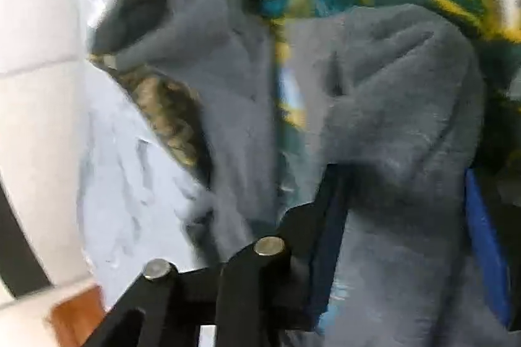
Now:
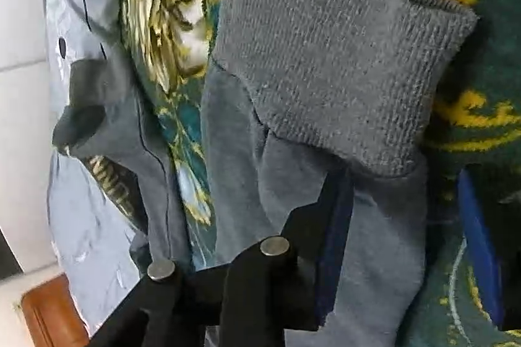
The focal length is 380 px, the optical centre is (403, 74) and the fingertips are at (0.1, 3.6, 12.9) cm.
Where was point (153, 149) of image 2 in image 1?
[247, 29]
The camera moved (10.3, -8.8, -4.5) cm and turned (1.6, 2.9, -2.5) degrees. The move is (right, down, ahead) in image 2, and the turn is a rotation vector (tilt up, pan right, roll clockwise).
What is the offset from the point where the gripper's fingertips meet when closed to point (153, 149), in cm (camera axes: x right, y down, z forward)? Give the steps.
Same point in image 1: (247, 29)
Lens distortion: too large to triangulate
Depth by eye ≈ 27.3 cm
Right of the camera ≈ -21.7 cm
Down from the camera ≈ 6.6 cm
Offset = (right, down, depth) − fingertips = (-21.7, 6.6, 27.3) − (0.1, 3.6, 12.9) = (-21.8, 3.0, 14.4) cm
Would the fingertips close on that exact spot? no
